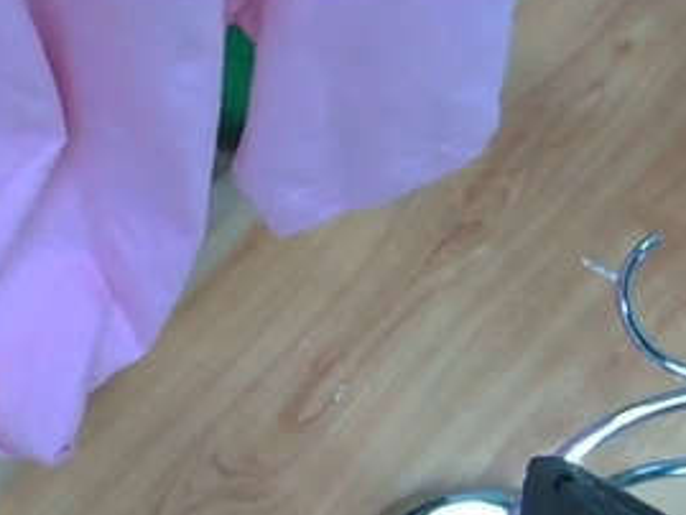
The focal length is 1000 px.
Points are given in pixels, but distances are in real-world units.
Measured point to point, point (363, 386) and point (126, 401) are 122 mm apart.
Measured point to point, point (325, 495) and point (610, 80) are 285 mm apart.
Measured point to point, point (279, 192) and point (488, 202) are 209 mm apart.
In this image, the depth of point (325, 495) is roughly 493 mm.
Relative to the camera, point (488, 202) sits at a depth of 555 mm.
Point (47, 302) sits 407 mm from the camera.
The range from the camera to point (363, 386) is 513 mm.
